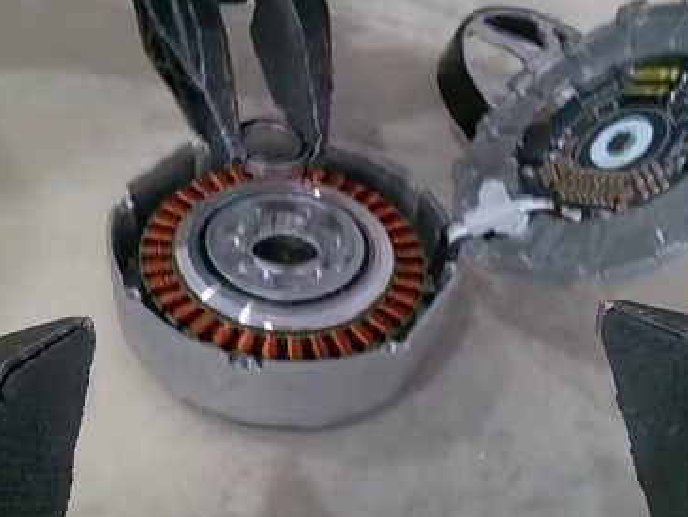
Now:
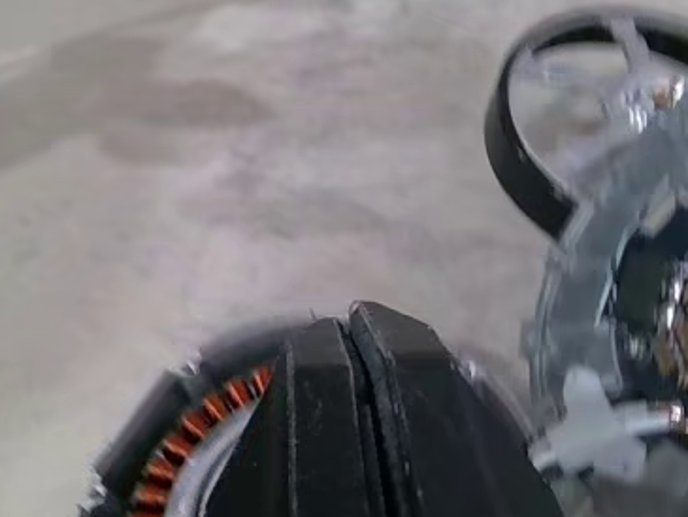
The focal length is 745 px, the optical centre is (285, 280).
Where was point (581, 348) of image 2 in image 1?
[494, 169]
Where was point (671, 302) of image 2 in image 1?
[556, 149]
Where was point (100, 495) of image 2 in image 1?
[128, 210]
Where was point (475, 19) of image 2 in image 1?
[435, 13]
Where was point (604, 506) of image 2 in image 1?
[495, 250]
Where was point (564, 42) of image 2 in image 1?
[505, 25]
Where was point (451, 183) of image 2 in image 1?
[402, 106]
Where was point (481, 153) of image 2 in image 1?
[427, 93]
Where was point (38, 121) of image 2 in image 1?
out of view
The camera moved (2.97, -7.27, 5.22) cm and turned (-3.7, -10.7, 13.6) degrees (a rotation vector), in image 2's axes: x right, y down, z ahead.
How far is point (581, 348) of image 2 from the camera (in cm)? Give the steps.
Same point in image 1: (494, 169)
Lens distortion: small
Corrected for the turn = (494, 169) rotated by (3.7, 10.7, -13.6) degrees = (615, 42)
Shift in y = 42 - 348 = -306 px
Pixels from centre = 42 - 280 = -238 px
Depth = (focal length * move down - pixels from centre * move ahead) / shift = (745 * (-7.27) - (-238) * 5.22) / (-306) = (-5416.15 - (-1242.36)) / (-306) = -4173.79 / (-306) = 13.6 cm
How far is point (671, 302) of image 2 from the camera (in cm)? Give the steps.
Same point in image 1: (556, 149)
Lens distortion: small
Corrected for the turn = (556, 149) rotated by (3.7, 10.7, -13.6) degrees = (682, 1)
Shift in y = 1 - 302 = -301 px
Pixels from centre = 1 - 280 = -279 px
Depth = (focal length * move down - pixels from centre * move ahead) / shift = (745 * (-7.27) - (-279) * 5.22) / (-301) = (-5416.15 - (-1456.38)) / (-301) = -3959.77 / (-301) = 13.2 cm
